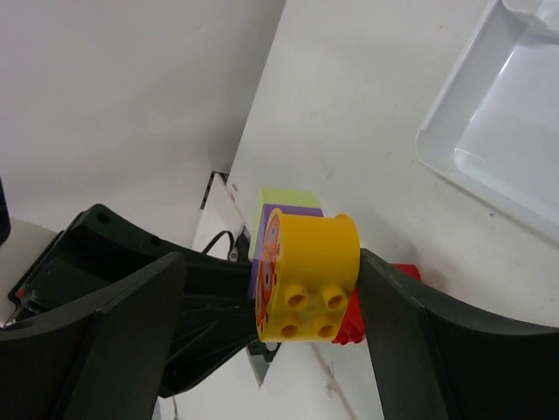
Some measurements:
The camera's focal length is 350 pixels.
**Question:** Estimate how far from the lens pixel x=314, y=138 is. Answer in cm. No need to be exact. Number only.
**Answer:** 42

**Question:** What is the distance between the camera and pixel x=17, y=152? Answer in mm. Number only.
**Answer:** 559

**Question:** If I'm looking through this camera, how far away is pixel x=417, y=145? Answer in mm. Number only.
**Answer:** 233

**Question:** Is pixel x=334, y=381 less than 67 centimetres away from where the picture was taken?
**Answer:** Yes

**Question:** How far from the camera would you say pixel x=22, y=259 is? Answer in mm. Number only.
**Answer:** 175

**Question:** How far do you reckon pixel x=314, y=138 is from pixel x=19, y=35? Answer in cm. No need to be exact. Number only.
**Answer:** 45

